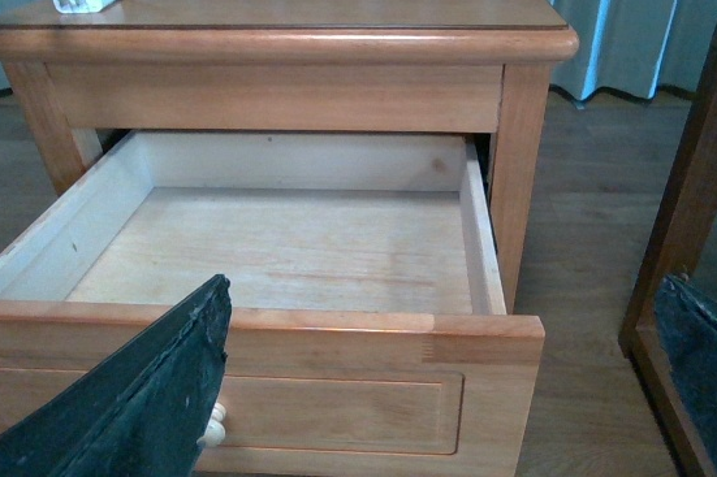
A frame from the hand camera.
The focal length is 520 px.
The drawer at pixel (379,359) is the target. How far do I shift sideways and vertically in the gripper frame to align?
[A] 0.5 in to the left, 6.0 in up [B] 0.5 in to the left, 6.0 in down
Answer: B
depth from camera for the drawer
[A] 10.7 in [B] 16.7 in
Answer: A
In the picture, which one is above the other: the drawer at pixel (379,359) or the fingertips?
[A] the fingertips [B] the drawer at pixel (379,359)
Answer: A
